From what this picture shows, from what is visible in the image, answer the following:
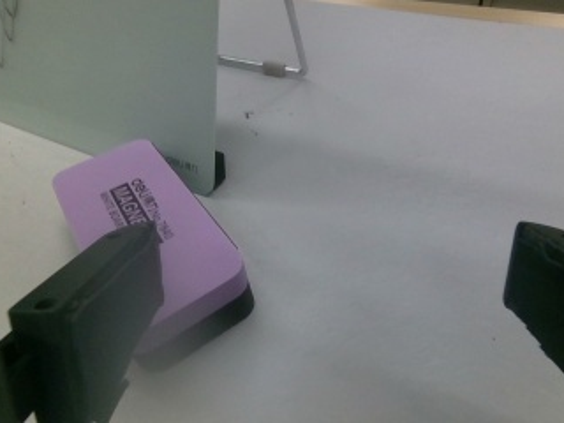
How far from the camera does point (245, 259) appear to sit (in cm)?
17.5

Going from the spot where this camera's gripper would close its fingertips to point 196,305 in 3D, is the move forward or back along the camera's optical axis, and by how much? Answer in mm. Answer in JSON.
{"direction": "forward", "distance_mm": 20}

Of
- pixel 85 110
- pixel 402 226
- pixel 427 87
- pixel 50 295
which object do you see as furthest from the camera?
pixel 427 87

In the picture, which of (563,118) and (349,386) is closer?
(349,386)

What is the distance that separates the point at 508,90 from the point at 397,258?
0.556 feet

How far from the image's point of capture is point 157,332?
5.03 inches

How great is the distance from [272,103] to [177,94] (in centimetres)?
9.2

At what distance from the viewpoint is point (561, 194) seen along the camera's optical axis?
182 mm

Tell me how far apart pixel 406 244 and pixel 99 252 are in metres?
0.131

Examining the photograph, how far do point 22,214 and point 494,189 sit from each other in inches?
9.86

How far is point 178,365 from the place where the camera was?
144 mm

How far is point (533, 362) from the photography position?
130 mm

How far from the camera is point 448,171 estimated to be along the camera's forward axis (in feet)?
0.663

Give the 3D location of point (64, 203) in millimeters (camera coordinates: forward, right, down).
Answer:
(172, -96, -4)

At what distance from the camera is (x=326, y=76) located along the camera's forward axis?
290 millimetres

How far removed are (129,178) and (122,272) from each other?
11.3 cm

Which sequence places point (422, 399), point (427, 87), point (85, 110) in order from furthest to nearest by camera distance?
point (427, 87), point (85, 110), point (422, 399)

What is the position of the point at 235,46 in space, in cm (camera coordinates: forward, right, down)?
(34.9, -4.2, -15.0)

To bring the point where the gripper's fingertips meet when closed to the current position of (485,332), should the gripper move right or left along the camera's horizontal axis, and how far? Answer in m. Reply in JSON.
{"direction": "right", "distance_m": 0.063}

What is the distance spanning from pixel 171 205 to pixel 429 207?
12.1 cm

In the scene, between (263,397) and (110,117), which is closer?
(263,397)

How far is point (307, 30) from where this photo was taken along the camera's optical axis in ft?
1.164

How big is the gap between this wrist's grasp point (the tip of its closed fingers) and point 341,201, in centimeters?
8.5

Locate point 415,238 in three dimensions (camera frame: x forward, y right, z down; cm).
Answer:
(17.3, 6.1, 1.2)

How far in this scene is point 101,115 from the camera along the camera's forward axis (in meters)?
0.228

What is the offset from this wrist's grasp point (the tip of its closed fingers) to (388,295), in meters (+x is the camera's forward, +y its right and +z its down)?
(0.043, 0.030, 0.028)

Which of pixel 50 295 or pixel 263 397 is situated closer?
pixel 50 295
